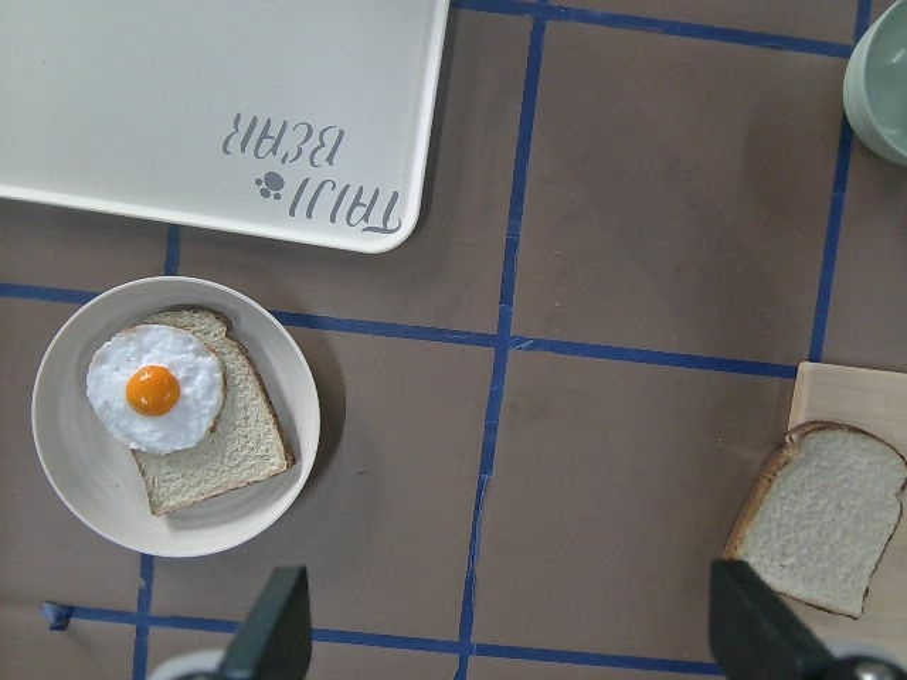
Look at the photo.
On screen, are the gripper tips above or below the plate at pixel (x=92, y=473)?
Below
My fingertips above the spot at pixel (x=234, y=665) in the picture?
Yes
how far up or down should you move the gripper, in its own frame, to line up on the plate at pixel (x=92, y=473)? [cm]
Down 6.8 centimeters
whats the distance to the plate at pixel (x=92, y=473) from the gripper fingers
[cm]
Approx. 42.2 centimeters
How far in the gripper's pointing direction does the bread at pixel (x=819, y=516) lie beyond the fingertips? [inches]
Approx. 12.3 inches
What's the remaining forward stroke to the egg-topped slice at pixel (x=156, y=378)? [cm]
Approx. 29.2 centimeters
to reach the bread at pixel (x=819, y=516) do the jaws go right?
Yes
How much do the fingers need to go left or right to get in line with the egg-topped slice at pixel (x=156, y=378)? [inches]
Left 8.6 inches
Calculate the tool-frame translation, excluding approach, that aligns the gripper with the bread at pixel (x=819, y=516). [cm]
Right 25.4 centimeters, down 10.1 centimeters
